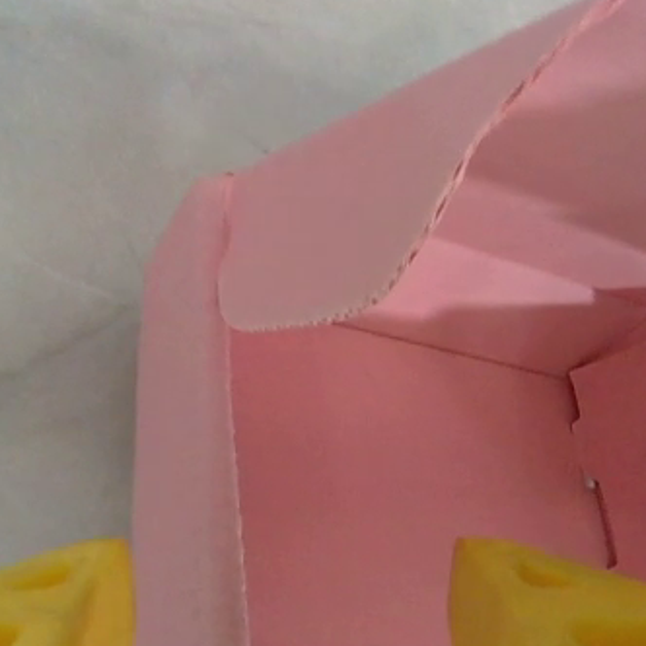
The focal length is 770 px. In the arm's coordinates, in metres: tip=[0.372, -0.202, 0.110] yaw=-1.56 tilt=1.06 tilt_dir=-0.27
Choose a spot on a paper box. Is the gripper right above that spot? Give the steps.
Paper box: at (483, 310)
Spot straight below the gripper: (235, 602)
Error right in the image ~ 0.090 m
Error up in the image ~ 0.089 m
Image right, in the arm's axes = (cos(yaw), sin(yaw)) = (cos(-1.56), sin(-1.56)) = (0.011, -1.000)
Image up, in the arm's axes = (-sin(yaw), cos(yaw)) = (1.000, 0.011)
Move = error right * image right + error up * image up = 0.090 * (0.011, -1.000) + 0.089 * (1.000, 0.011) = (0.090, -0.089) m
Goal = tip + move = (0.372, -0.202) + (0.090, -0.089) = (0.462, -0.291) m
Length of the move = sqrt(0.090**2 + (-0.089)**2) = 0.127 m
Lined up (within 0.02 m)? 0.127 >= 0.02, so no
